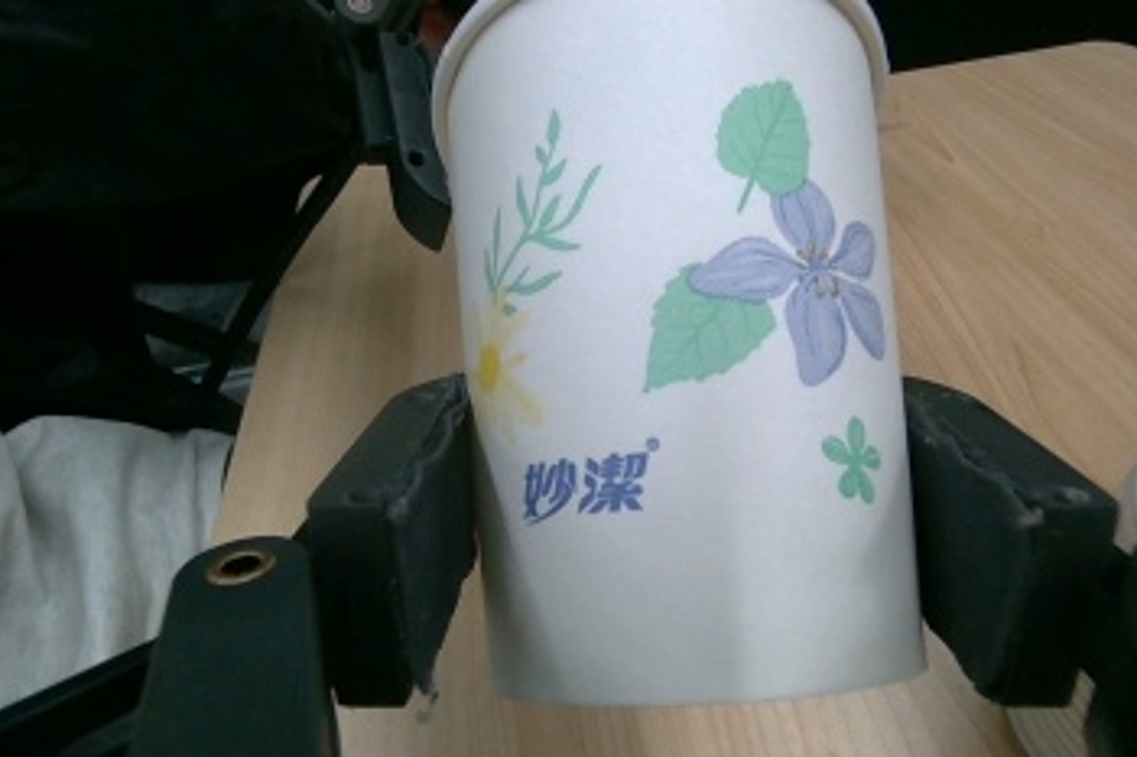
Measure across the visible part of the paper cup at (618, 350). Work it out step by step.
True size ≈ 4.9 cm
Endpoints: (469, 360), (894, 333)
Apparent size = √((894 − 469)² + (360 − 333)²) = 426 px
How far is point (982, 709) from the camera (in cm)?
21.2
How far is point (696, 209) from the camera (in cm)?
7.3
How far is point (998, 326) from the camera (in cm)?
32.4
